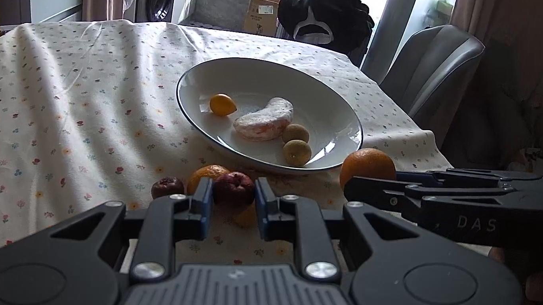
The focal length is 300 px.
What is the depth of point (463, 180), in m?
0.16
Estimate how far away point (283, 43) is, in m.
0.61
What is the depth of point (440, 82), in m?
0.82
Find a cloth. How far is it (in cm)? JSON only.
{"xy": [61, 120], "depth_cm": 25.3}
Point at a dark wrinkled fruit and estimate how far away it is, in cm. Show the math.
Pixel: (164, 186)
Endpoints: (151, 189), (183, 184)
Span in pixels = sqrt((183 - 151)**2 + (189 - 184)**2) = 32 px
Real span ~ 2.5 cm
Distance from the camera = focal length * real span / span in pixels = 300 * 2.5 / 32 = 23.4 cm
